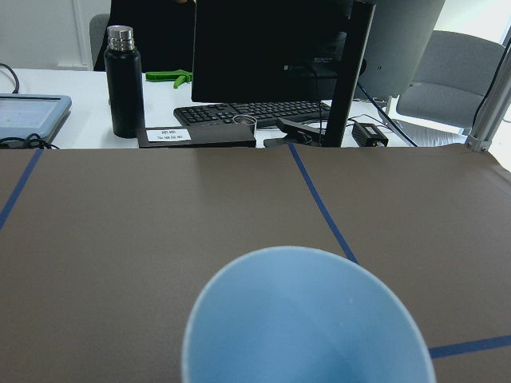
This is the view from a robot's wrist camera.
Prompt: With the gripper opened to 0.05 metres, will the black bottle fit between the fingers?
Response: No

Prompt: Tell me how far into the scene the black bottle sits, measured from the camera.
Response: 0.732 metres

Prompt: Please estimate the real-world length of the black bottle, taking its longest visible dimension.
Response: 0.224 metres

